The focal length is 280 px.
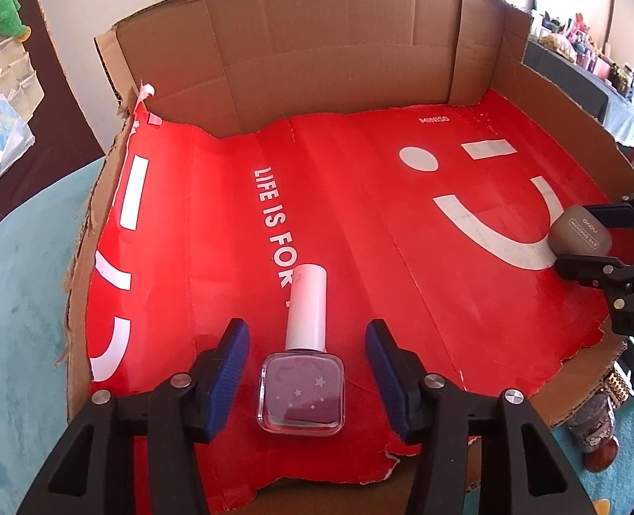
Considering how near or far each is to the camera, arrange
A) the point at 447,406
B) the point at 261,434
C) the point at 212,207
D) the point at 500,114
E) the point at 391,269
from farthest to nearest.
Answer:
1. the point at 500,114
2. the point at 212,207
3. the point at 391,269
4. the point at 261,434
5. the point at 447,406

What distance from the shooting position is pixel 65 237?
180 millimetres

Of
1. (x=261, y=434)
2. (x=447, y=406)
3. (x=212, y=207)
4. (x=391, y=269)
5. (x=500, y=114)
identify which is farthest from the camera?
(x=500, y=114)

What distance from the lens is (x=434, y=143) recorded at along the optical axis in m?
0.21

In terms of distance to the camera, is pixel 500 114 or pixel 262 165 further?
pixel 500 114

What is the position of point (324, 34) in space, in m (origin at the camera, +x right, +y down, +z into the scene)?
(0.008, -0.171, 0.167)

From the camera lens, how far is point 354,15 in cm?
15.6

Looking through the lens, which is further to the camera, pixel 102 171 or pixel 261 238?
pixel 261 238

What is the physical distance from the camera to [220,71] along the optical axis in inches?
6.66

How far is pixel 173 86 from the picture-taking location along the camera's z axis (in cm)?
16.5

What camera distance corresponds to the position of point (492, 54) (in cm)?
19.4

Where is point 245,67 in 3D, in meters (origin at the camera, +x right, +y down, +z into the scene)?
(-0.053, -0.144, 0.174)

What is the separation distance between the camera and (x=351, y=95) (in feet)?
0.72

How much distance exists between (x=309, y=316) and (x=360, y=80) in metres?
0.20

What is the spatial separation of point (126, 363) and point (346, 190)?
15.7 cm

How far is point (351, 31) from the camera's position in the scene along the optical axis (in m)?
0.17

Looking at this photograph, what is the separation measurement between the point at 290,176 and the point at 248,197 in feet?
0.11

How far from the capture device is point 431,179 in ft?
0.61

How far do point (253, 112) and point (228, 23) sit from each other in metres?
0.08

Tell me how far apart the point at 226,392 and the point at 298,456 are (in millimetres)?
47

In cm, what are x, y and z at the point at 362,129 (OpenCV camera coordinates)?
(3.9, -10.8, 21.9)

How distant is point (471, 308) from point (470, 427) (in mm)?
82

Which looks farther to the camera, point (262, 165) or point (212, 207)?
point (262, 165)
